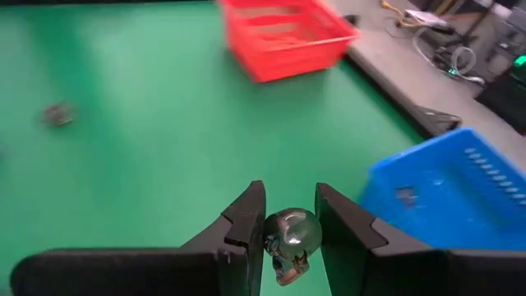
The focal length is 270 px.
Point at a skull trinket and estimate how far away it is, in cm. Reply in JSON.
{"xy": [289, 243], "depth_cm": 7.9}
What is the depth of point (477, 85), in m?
2.13
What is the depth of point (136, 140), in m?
0.24
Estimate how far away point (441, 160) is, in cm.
28.9
